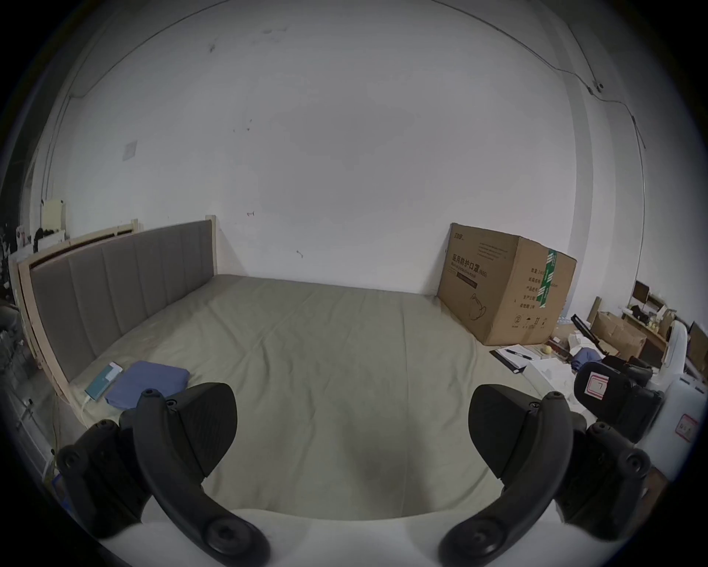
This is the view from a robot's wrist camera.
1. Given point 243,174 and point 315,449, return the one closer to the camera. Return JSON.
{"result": "point 315,449"}
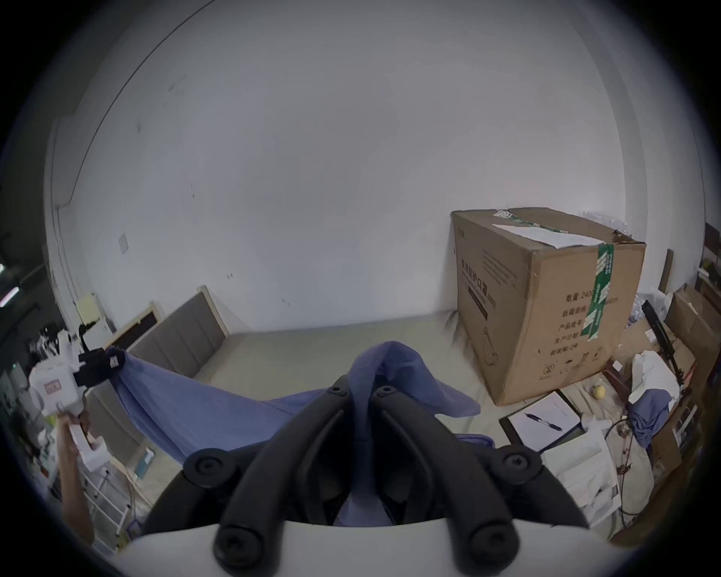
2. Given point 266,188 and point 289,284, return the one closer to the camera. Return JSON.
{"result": "point 266,188"}
